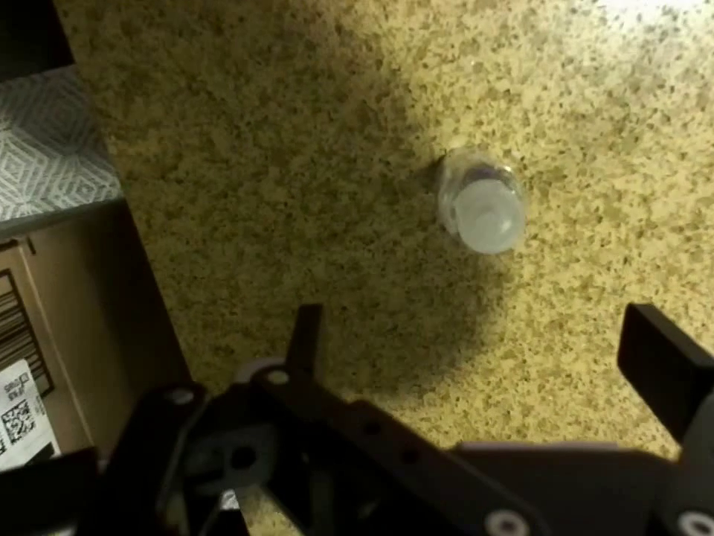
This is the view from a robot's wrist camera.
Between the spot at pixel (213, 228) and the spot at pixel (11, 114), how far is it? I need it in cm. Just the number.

32.0

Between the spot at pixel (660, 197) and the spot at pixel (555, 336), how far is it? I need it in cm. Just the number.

8.8

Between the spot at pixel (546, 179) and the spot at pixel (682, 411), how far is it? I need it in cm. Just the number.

16.4

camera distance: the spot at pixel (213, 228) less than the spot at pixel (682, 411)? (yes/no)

no

